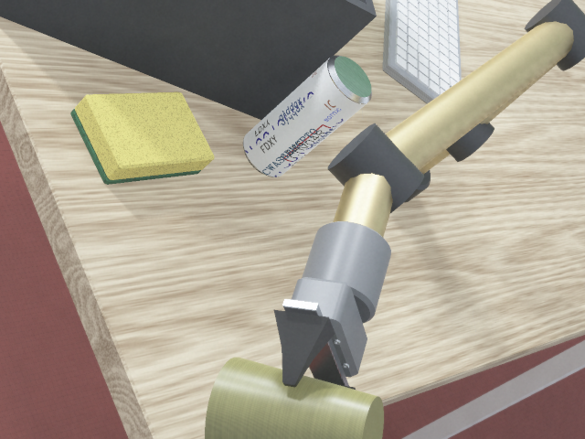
The depth of the sponge at pixel column 141, row 136 is 85.1 centimeters.
The depth of the point at column 116, row 133 is 83.4 centimeters.
The depth of the can at pixel column 307, row 116 is 92.1 centimeters.
